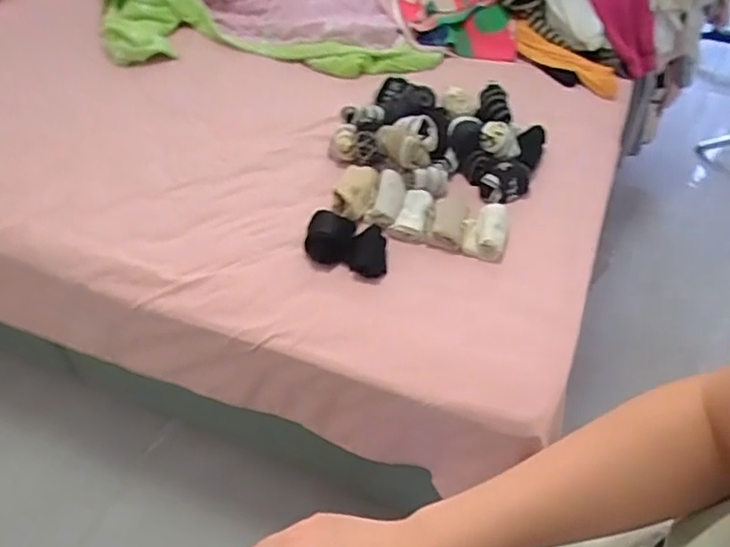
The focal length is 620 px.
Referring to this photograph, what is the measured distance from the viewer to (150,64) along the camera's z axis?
1.419 metres

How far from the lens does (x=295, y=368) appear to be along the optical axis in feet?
3.179

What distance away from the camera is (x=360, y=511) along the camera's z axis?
137.6 cm

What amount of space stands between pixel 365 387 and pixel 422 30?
950 mm

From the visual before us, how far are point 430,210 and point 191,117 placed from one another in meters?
0.537

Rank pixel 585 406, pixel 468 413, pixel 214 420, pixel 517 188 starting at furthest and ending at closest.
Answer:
pixel 585 406 → pixel 214 420 → pixel 517 188 → pixel 468 413

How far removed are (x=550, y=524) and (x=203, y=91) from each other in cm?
119.4

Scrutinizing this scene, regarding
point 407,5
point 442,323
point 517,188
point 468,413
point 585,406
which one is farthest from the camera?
point 585,406

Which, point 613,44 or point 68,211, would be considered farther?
point 613,44

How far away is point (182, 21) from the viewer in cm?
152.5

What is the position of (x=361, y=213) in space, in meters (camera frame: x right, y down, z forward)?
(-0.006, -0.106, 1.084)

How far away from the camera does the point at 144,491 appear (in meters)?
1.492

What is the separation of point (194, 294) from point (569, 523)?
2.504 feet

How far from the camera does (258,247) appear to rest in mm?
1071

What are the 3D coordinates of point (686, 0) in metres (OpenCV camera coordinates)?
(0.766, -0.652, 1.473)

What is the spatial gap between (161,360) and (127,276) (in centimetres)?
18.4

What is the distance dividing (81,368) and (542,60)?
1.272 m

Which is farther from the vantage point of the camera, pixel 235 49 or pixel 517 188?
pixel 235 49

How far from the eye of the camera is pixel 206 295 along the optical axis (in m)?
1.004

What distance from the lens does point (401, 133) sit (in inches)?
43.95

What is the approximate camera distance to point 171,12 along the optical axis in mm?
1498

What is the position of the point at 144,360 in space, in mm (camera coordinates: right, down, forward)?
(-403, 159, 1130)

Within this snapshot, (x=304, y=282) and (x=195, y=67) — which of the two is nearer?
(x=304, y=282)
